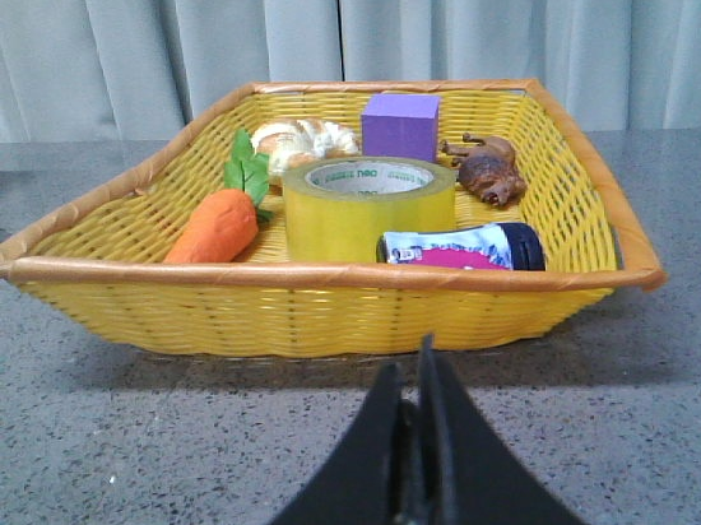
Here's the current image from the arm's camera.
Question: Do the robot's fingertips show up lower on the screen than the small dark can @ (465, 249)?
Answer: yes

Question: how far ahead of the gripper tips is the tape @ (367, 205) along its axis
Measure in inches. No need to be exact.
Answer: 9 in

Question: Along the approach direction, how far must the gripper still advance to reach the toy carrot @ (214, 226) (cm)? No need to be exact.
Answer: 26 cm

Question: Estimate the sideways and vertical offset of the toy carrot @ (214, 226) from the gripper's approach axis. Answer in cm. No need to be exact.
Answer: left: 12 cm, then down: 6 cm

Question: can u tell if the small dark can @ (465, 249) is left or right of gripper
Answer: right

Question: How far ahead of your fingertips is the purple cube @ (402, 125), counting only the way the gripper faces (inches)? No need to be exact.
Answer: 16 in

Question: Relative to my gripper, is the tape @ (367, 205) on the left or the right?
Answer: left

